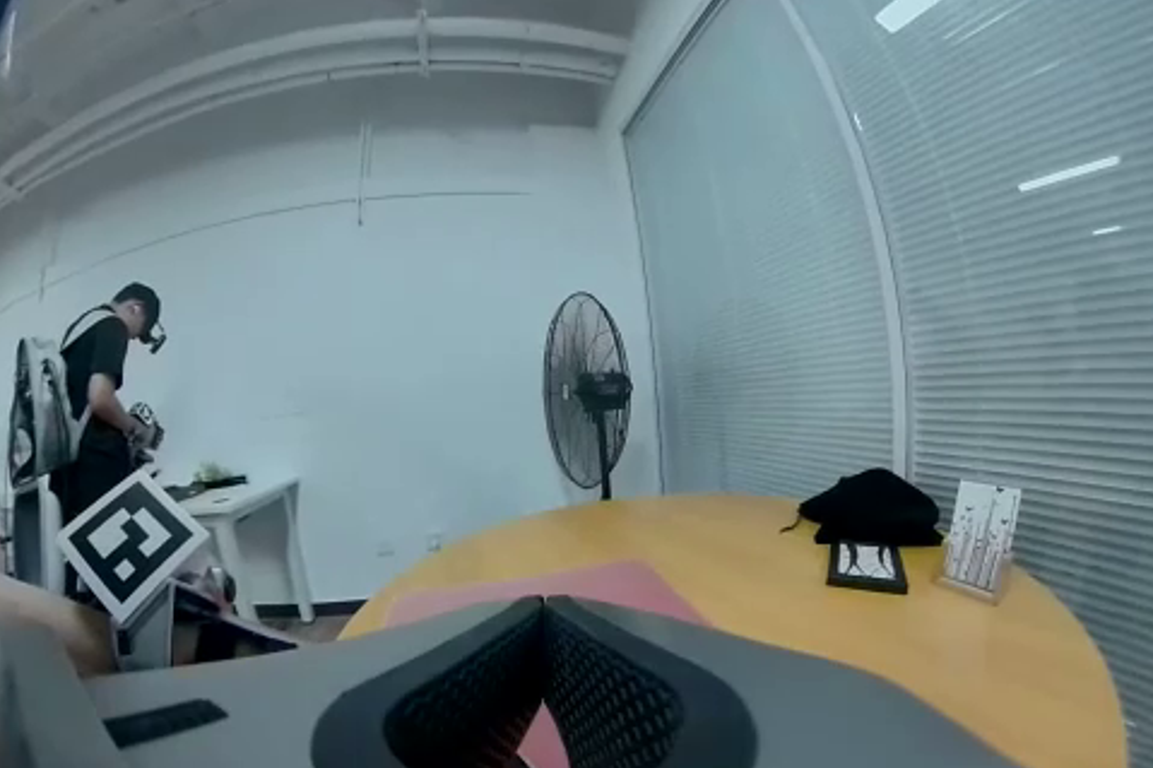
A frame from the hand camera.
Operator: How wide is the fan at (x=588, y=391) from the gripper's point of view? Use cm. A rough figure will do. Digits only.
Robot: 33
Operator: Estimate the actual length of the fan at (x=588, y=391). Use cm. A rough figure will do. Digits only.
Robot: 77
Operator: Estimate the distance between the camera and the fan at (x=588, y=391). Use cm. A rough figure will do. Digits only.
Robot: 139
